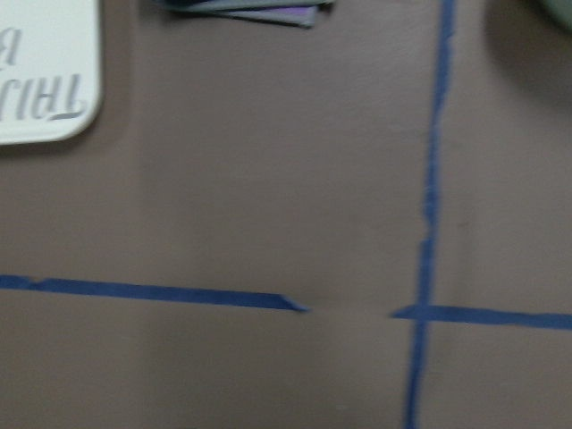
Can you estimate how far the point at 323,311 is from the point at 14,113? Report lengths in metres.
0.257

distance from camera to the point at 62,105? Report lengths in metres.
0.289

how far away is the point at 41,284 from the point at 66,289
Report lengths in metres.
0.019

Report the depth value at the point at 66,289. Report lengths in metres.
0.288

From the camera's point of view, is the point at 389,343 more than 0.1m away? (Y/N)
Y.

How far does the camera sit from the point at 41,284? Report lengths in metres.
0.290

Give me the depth of the point at 323,311. Report lengths in metres.
0.273

What's the z-distance of the point at 14,113 from the camera? Report lengths in metres.
0.293

